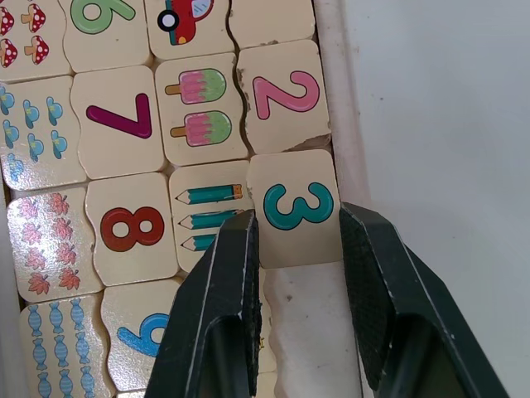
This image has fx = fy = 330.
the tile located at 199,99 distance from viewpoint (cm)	11
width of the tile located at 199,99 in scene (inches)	1
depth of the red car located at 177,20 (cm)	11
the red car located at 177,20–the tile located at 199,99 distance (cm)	3
